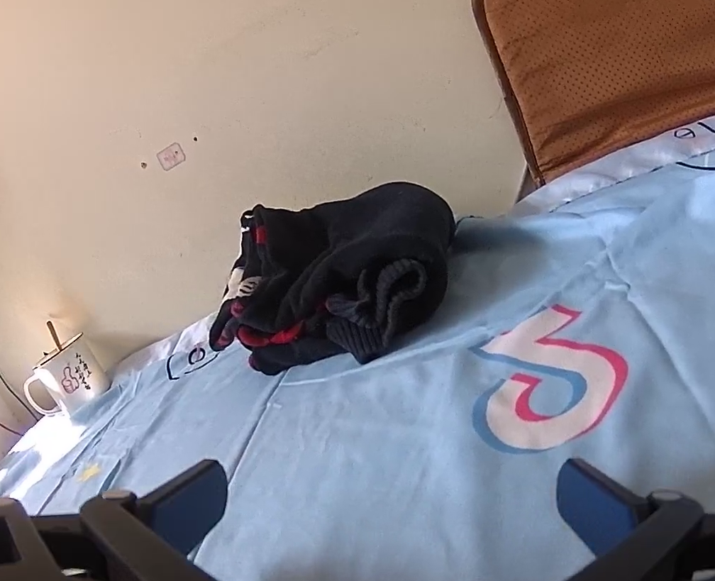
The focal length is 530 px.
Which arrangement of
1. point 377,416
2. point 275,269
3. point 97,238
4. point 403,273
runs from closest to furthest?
point 377,416 → point 403,273 → point 275,269 → point 97,238

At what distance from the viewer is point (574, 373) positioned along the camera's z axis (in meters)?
0.221

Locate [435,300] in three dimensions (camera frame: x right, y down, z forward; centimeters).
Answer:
(5.1, 0.6, 34.2)

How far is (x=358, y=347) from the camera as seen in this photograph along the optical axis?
337 millimetres

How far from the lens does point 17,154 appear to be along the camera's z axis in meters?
0.593

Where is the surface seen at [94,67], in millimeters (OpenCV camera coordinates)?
(-313, -270, 536)

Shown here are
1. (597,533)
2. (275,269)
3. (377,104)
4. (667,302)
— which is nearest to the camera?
(597,533)

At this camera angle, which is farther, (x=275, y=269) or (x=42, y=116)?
(x=42, y=116)

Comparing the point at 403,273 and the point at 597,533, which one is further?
the point at 403,273

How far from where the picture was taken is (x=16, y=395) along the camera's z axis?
0.767 metres

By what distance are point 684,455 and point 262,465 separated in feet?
0.721

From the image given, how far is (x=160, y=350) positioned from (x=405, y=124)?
1.324ft

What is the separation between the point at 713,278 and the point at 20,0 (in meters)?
0.770

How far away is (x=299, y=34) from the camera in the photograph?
19.52 inches

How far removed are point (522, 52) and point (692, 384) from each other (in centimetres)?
37.9

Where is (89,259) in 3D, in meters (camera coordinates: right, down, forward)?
(-0.355, -0.048, 0.641)

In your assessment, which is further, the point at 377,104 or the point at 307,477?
the point at 377,104

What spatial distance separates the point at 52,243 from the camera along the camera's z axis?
2.102 feet

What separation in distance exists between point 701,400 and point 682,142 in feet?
1.075

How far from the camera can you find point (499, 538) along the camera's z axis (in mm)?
163

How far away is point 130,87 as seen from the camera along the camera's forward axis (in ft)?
1.776

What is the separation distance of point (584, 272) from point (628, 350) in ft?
0.274

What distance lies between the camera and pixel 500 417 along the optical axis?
0.222 metres
